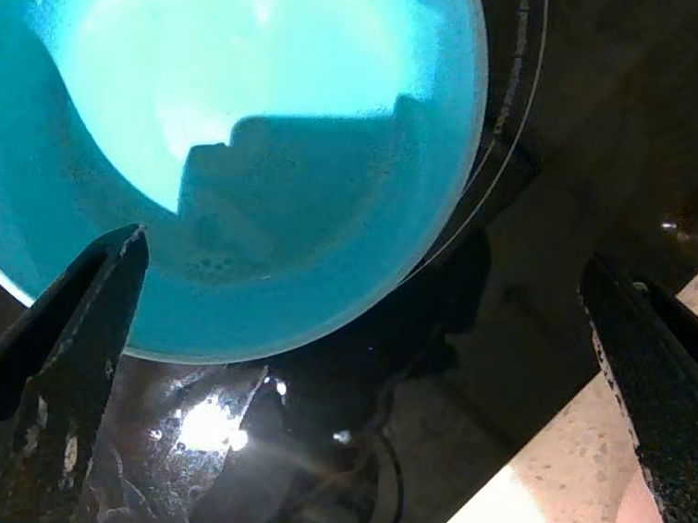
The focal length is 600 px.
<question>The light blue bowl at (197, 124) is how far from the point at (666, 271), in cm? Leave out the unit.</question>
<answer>14.4</answer>
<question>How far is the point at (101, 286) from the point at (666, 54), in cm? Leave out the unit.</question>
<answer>16.8</answer>
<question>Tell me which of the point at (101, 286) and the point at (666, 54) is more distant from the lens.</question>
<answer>point at (666, 54)</answer>
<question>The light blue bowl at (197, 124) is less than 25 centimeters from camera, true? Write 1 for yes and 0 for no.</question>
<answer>1</answer>
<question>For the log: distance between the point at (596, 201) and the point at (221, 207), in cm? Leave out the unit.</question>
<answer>10.9</answer>
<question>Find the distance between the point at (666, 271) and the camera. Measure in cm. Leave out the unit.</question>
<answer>18.6</answer>
